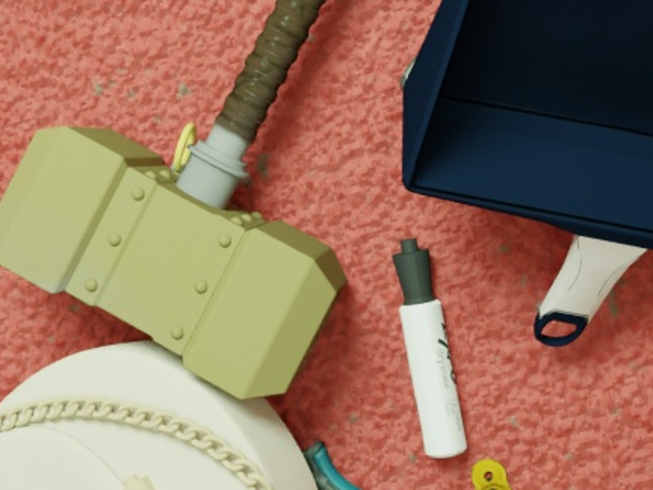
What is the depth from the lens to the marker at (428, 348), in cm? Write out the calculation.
Opposite edges: (406, 238), (448, 457)
Real size across the line of sight ≈ 13.1 cm
Apparent size = √((448 - 406)² + (457 - 238)²) = 223 px
Focal length ≈ 1390 px
Depth = focal length × real size / apparent size = 1390 × 13.1 / 223 = 81.7 cm
